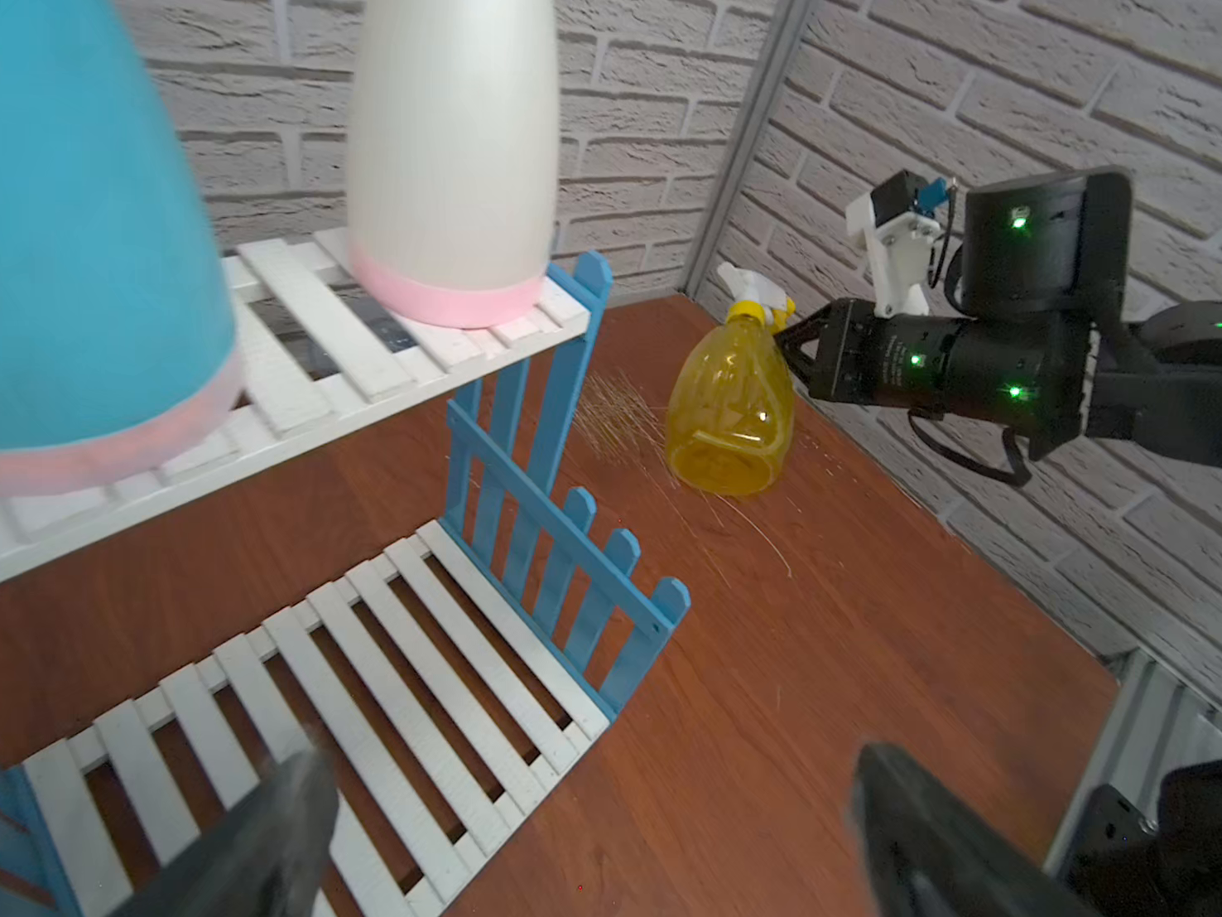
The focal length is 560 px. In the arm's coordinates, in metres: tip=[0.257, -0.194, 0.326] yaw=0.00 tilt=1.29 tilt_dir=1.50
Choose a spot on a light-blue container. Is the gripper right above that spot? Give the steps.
Light-blue container: at (6, 223)
Going straight down, the gripper lands: below the picture
Offset right in the picture ≈ -0.123 m
Offset up in the picture ≈ 0.070 m
Picture right, in the arm's axes = (cos(yaw), sin(yaw)) = (cos(0.00), sin(0.00)) = (1.000, 0.000)
Picture up, in the arm's axes = (-sin(yaw), cos(yaw)) = (0.000, 1.000)
Move = offset right · picture right + offset up · picture up = -0.123 · (1.000, 0.000) + 0.070 · (0.000, 1.000) = (-0.123, 0.070) m
New position = tip + move = (0.257, -0.194) + (-0.123, 0.070) = (0.134, -0.124) m
Distance to move = √((-0.123)² + 0.070²) = 0.142 m
Lined up (within 0.02 m)? 0.142 ≥ 0.02, so no
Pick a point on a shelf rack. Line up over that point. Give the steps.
Shelf rack: at (420, 670)
Going straight down, the gripper lands: below the picture
Offset right in the picture ≈ -0.059 m
Offset up in the picture ≈ 0.154 m
Picture right, in the arm's axes = (cos(yaw), sin(yaw)) = (cos(0.00), sin(0.00)) = (1.000, 0.000)
Picture up, in the arm's axes = (-sin(yaw), cos(yaw)) = (0.000, 1.000)
Move = offset right · picture right + offset up · picture up = -0.059 · (1.000, 0.000) + 0.154 · (0.000, 1.000) = (-0.059, 0.154) m
New position = tip + move = (0.257, -0.194) + (-0.059, 0.154) = (0.198, -0.040) m
Distance to move = √((-0.059)² + 0.154²) = 0.165 m
Already lined up (within 0.02 m)? 0.165 ≥ 0.02, so no
